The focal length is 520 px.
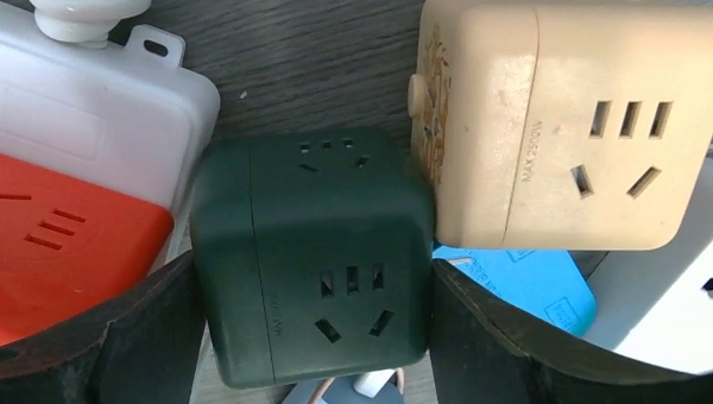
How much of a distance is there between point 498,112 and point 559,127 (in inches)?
0.54

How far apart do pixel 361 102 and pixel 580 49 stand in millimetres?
74

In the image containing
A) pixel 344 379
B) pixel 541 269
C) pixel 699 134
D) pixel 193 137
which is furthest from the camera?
pixel 344 379

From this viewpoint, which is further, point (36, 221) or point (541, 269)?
point (541, 269)

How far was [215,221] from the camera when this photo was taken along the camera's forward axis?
0.388 feet

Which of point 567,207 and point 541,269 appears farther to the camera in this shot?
point 541,269

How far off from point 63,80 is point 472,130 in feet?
0.335

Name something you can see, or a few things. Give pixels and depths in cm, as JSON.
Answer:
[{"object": "green cube socket", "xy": [319, 223], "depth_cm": 12.0}]

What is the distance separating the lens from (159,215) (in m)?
0.138

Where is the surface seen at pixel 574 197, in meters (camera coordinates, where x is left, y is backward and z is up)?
(-0.049, -0.119, 0.001)

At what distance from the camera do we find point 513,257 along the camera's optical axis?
0.174 m

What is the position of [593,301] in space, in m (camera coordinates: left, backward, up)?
(-0.082, -0.183, -0.035)

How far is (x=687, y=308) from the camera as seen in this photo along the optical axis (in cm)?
16.9

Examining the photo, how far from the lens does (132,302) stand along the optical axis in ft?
0.325

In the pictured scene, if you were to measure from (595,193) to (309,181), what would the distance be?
0.218 ft

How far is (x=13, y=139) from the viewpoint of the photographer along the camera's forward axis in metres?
0.133

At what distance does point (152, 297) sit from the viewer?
103 mm

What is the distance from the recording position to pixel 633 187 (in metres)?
0.121
